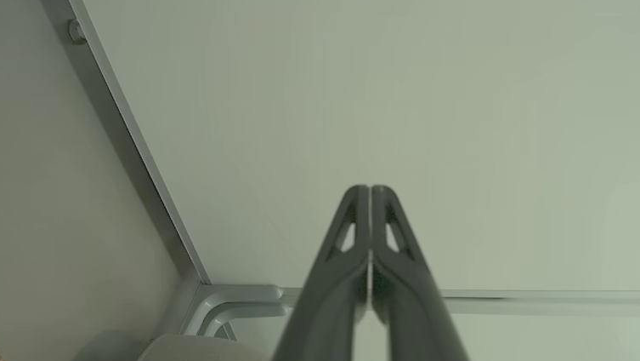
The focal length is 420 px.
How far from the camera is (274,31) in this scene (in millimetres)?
566

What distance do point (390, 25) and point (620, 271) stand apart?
0.63 m

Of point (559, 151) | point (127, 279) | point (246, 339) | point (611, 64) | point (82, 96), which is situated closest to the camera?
point (611, 64)

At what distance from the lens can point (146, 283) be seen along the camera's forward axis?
2.764ft

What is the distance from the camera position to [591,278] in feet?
2.44

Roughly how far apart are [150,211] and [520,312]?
2.551 ft

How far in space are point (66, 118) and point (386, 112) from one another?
493mm

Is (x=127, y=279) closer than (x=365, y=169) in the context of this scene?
No

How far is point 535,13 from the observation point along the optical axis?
488mm

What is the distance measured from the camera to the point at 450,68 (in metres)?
0.55

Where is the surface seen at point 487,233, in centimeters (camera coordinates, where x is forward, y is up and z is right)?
(72.0, -9.6, 30.5)

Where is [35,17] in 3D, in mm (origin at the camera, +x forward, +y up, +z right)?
(606, 233, -405)

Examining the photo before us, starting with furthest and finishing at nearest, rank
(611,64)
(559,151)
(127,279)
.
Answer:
(127,279) → (559,151) → (611,64)

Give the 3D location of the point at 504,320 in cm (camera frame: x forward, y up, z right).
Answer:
(81.6, -29.0, 38.2)

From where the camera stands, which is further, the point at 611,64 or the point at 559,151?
the point at 559,151

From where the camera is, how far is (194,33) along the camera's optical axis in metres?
0.58

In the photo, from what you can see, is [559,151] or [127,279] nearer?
[559,151]

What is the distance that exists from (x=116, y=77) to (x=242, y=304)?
21.52 inches

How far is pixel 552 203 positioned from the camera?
0.66 m

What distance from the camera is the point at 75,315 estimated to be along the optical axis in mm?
662

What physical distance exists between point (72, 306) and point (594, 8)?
84.8cm

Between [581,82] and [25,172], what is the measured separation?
2.535 feet

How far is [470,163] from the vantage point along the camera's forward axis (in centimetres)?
63.9
